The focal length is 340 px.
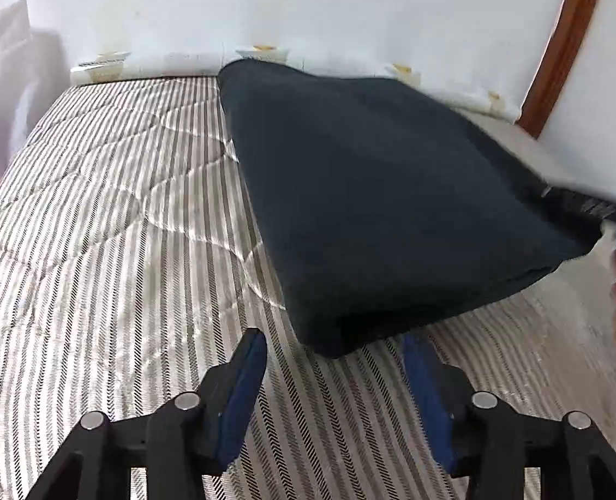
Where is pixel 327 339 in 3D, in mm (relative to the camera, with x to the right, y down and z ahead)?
(9, 41, 152)

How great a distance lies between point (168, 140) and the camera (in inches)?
11.82

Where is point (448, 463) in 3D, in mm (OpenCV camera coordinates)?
(32, 50, 62)

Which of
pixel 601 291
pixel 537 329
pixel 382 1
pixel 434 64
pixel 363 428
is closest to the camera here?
pixel 363 428

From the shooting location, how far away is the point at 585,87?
50.5 centimetres

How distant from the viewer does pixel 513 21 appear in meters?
0.486

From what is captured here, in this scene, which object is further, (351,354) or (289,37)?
(289,37)

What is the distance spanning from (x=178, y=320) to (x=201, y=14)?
0.466 metres

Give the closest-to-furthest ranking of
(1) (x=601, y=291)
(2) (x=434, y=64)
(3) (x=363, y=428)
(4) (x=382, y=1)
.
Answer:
(3) (x=363, y=428) < (1) (x=601, y=291) < (4) (x=382, y=1) < (2) (x=434, y=64)

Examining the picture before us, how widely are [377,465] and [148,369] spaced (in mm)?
121

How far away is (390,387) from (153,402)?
0.397 ft

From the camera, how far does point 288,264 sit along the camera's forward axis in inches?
6.20

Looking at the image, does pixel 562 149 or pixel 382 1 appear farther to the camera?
pixel 562 149

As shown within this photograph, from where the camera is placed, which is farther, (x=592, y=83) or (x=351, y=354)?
(x=592, y=83)

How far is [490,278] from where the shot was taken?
16.1 cm

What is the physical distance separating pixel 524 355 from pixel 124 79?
1.930 ft

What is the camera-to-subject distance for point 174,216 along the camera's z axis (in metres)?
0.228

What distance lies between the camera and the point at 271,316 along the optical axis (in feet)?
0.605

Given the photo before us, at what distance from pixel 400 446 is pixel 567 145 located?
81.2 centimetres

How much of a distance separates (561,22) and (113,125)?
90.6 centimetres

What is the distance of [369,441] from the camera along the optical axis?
0.142 m

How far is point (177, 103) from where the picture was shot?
364 millimetres

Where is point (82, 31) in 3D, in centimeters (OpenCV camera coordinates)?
(-36.2, -33.7, 35.3)
